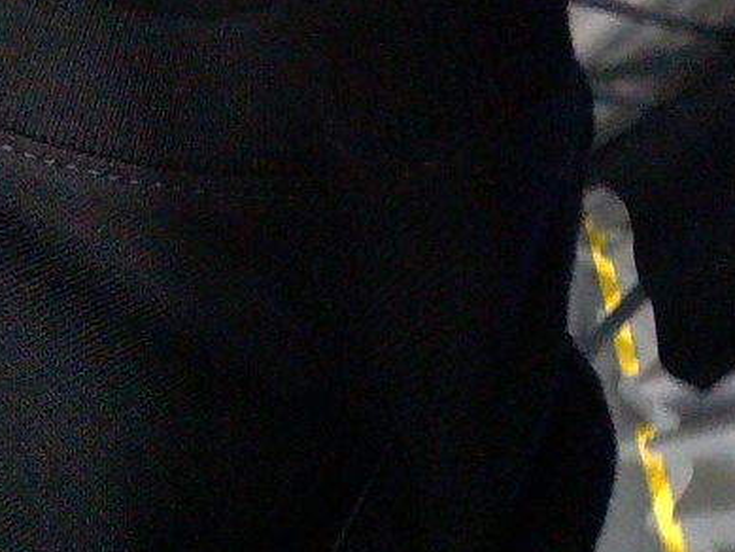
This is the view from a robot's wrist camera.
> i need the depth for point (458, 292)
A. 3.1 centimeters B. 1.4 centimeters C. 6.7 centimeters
C. 6.7 centimeters
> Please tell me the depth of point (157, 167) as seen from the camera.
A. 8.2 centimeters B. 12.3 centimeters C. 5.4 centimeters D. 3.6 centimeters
A. 8.2 centimeters
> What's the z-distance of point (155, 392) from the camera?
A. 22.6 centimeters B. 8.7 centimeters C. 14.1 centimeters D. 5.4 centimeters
B. 8.7 centimeters
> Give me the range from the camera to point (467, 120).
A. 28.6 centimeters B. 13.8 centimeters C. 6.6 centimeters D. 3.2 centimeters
C. 6.6 centimeters
